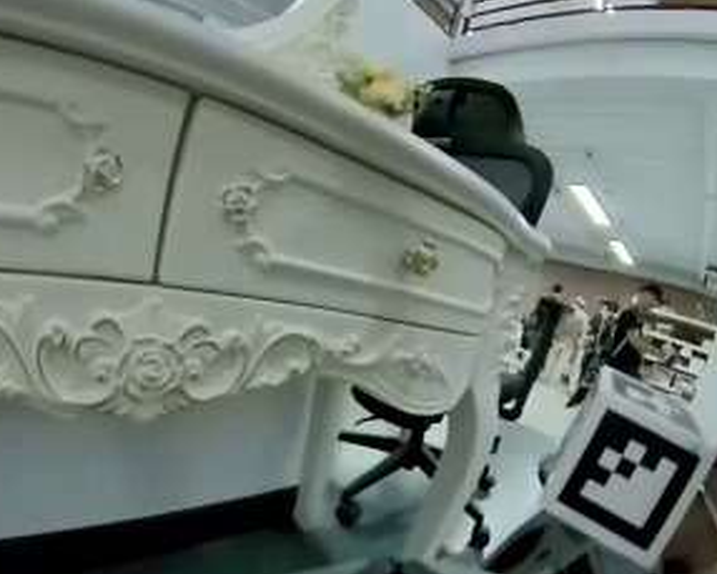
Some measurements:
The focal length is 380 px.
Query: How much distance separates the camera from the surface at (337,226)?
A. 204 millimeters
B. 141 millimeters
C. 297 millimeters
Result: C
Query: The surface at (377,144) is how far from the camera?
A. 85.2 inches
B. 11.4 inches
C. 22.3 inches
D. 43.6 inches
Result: B
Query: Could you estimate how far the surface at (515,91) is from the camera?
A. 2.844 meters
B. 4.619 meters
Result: A
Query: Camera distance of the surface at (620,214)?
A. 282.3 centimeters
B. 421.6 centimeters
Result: B
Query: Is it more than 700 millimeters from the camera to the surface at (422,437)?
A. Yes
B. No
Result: A
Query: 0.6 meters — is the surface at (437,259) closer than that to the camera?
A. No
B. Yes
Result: B
